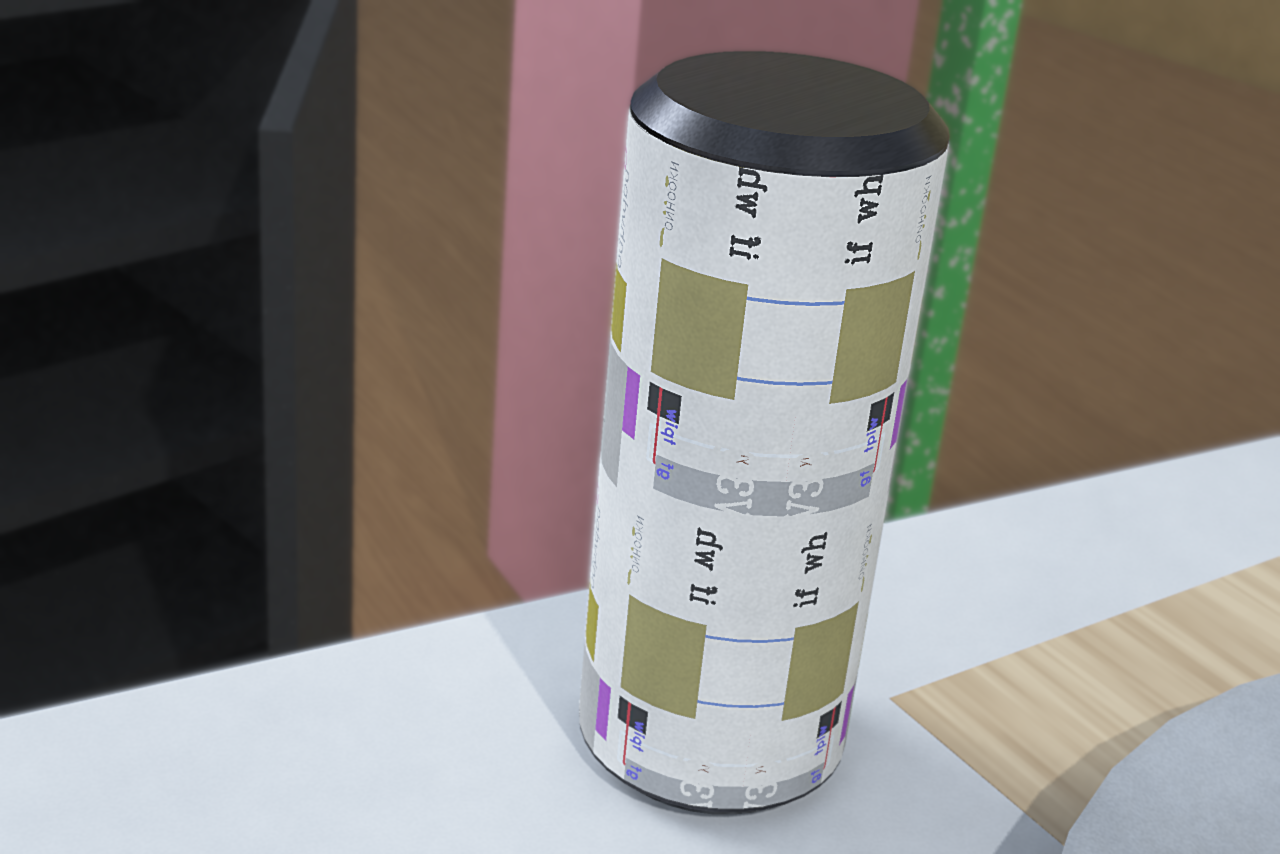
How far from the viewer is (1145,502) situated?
455mm

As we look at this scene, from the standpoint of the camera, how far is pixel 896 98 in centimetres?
29.2

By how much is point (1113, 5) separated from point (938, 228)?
2.46m

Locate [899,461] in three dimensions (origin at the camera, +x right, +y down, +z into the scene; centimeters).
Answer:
(26.2, 3.5, 178.6)

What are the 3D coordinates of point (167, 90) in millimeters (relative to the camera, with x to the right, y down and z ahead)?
(-316, -225, 1186)

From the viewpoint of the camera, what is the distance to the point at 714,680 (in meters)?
0.32

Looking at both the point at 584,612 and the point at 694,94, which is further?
the point at 584,612

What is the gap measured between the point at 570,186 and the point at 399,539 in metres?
0.51

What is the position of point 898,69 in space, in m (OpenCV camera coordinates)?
(0.223, -0.309, 1.528)

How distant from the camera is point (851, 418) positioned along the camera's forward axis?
0.965ft

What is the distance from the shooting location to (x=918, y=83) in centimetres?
351.3

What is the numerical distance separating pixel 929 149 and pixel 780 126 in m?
0.03

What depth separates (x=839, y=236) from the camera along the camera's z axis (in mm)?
275

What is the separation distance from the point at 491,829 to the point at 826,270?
4.85 inches

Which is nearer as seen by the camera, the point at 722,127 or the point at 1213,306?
the point at 722,127

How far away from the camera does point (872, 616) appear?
398 mm

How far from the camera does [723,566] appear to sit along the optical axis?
0.996ft

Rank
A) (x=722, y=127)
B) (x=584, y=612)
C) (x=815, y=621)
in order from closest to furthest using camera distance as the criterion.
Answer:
1. (x=722, y=127)
2. (x=815, y=621)
3. (x=584, y=612)

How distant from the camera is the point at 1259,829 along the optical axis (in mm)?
323

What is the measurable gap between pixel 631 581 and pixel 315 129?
0.56 meters

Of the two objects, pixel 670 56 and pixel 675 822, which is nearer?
pixel 675 822

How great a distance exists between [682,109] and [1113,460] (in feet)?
6.50

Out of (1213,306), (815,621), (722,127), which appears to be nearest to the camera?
(722,127)
